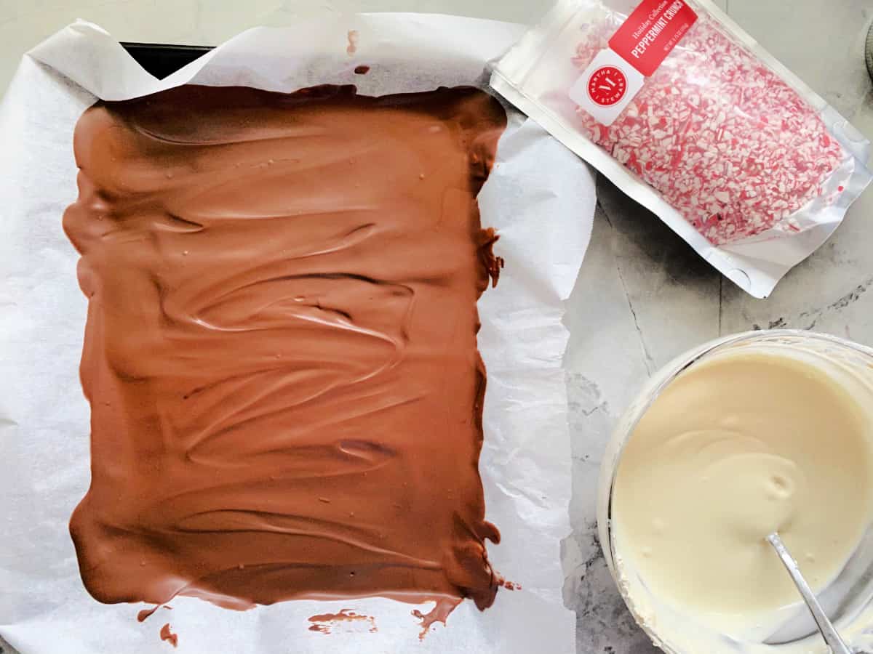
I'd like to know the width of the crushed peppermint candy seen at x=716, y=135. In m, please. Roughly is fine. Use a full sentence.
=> The width across the crushed peppermint candy seen at x=716, y=135 works out to 0.09 m.
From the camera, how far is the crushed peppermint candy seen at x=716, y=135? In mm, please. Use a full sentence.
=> The crushed peppermint candy seen at x=716, y=135 appears at a camera distance of 532 mm.
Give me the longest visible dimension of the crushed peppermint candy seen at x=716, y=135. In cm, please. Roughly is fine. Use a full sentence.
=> The estimate for the length of the crushed peppermint candy seen at x=716, y=135 is 16 cm.
